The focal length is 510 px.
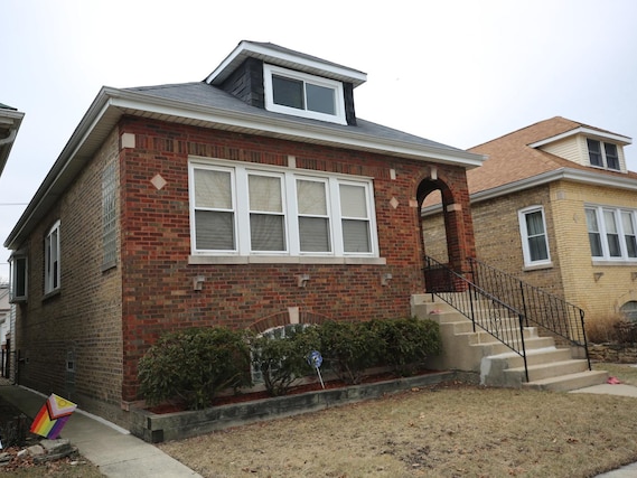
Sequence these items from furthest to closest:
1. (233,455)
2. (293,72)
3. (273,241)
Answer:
1. (293,72)
2. (273,241)
3. (233,455)

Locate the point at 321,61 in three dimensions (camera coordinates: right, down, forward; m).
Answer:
(0.07, -3.94, 11.37)

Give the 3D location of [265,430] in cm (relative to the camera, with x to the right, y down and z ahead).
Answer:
(-67, 243, 651)

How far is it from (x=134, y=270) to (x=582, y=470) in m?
5.94

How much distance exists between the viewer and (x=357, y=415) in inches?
277

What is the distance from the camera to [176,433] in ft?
20.7

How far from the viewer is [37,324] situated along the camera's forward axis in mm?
13648

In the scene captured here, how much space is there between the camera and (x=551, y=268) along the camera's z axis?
1416 cm

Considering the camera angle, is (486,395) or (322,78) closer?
(486,395)

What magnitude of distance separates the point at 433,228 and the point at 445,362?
8151 millimetres

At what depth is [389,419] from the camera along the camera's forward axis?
672 cm

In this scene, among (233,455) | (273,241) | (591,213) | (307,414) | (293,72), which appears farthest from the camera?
(591,213)

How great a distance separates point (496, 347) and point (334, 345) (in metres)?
3.07

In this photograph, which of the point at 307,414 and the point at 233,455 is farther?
the point at 307,414

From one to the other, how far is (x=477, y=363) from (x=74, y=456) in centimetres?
655

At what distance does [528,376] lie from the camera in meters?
8.43

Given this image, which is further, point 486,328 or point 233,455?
point 486,328

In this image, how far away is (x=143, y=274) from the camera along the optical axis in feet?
24.5

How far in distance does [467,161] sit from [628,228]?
293 inches

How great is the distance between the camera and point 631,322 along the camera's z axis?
13.1 meters

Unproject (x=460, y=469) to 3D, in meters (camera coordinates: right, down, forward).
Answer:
(1.26, 2.05, 4.60)

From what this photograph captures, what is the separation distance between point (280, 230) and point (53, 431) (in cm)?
473

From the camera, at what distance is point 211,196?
848 cm
